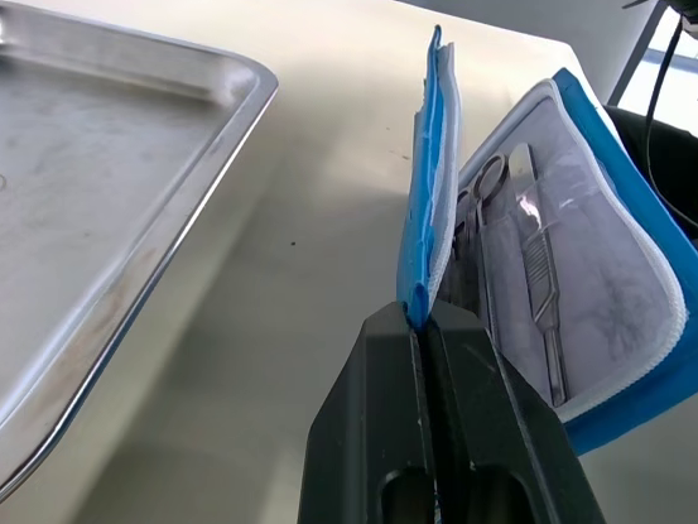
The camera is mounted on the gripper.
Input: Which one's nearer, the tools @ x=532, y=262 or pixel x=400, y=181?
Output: The tools @ x=532, y=262
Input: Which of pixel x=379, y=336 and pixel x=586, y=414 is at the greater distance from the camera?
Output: Pixel x=586, y=414
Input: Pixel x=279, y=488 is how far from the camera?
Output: 12.7 cm
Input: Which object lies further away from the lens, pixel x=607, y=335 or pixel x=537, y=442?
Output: Pixel x=607, y=335
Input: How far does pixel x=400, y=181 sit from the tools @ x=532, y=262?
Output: 13.0 cm
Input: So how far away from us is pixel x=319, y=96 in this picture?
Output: 33.2 cm
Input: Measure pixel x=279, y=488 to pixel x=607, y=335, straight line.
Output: 8.8 cm
